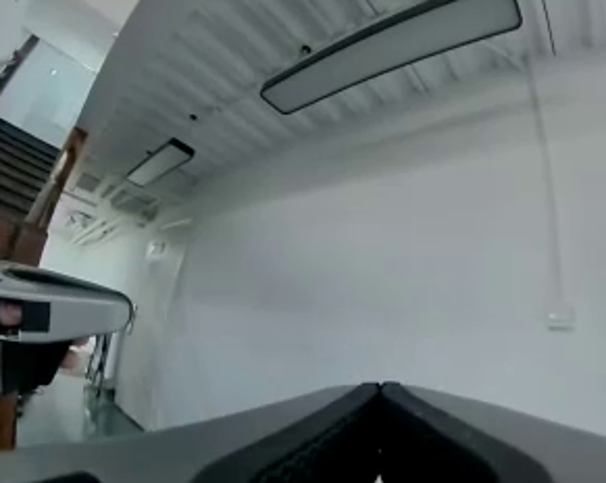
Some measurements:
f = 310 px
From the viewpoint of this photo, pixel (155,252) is 3.86 meters away.
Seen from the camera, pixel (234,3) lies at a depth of 1.38 meters.
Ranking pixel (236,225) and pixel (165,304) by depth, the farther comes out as pixel (165,304).
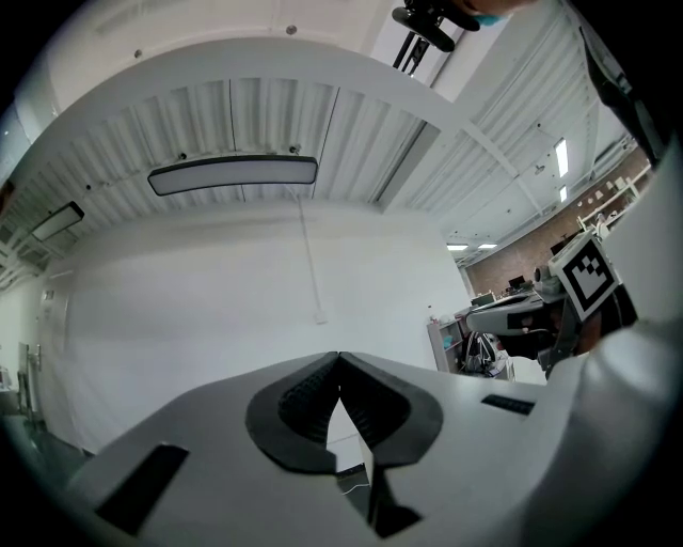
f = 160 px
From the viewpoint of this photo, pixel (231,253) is 1.15 meters away.
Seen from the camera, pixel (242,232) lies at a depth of 1.24 meters.
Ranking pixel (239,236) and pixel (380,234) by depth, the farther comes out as pixel (380,234).
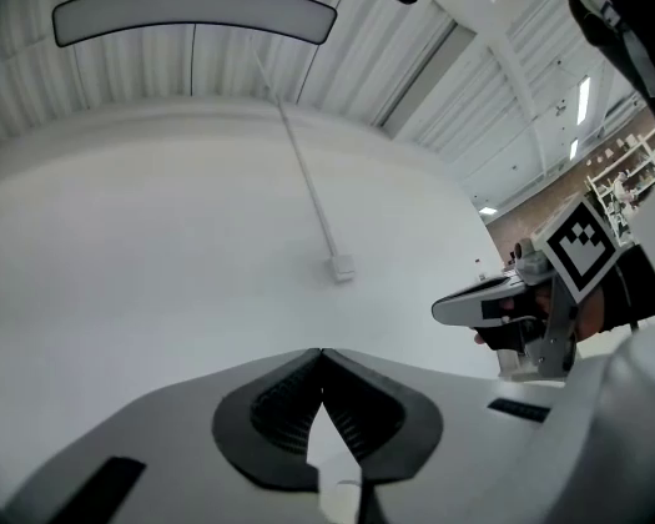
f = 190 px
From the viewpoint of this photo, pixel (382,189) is 0.97 meters away.
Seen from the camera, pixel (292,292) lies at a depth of 0.56 meters.
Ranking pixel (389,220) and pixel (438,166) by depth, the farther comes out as pixel (438,166).
